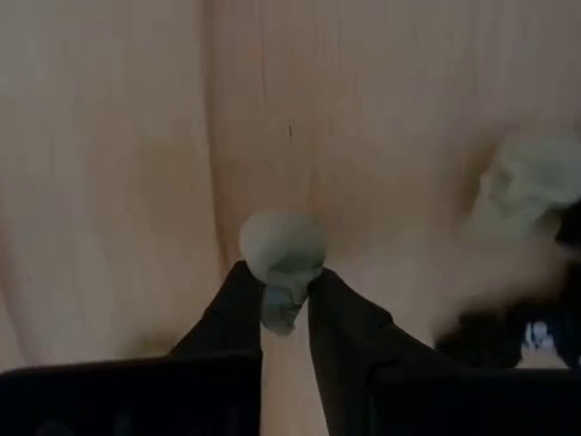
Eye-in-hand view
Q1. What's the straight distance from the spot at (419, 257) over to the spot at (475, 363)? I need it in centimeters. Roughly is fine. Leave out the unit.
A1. 4

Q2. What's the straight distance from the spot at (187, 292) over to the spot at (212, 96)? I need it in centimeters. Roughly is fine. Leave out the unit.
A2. 6

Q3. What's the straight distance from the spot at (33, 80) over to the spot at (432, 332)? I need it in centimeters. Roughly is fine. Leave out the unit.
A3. 14

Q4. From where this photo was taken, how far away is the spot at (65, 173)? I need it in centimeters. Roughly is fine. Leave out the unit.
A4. 12

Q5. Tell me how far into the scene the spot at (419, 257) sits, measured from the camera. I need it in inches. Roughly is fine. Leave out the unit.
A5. 5

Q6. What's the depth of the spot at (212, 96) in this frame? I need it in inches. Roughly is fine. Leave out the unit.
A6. 4

